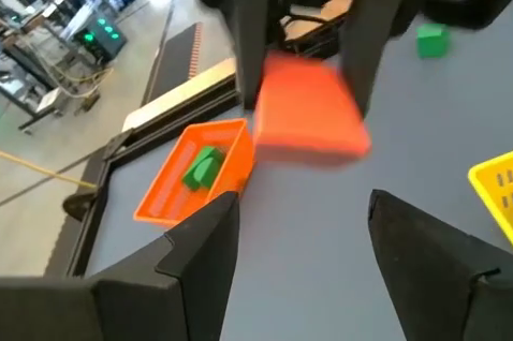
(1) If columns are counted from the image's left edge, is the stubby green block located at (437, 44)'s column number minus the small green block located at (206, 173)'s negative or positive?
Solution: Positive
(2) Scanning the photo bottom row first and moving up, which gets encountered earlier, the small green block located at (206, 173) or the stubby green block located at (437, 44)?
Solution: The small green block
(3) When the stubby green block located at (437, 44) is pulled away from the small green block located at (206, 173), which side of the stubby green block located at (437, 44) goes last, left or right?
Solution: Left
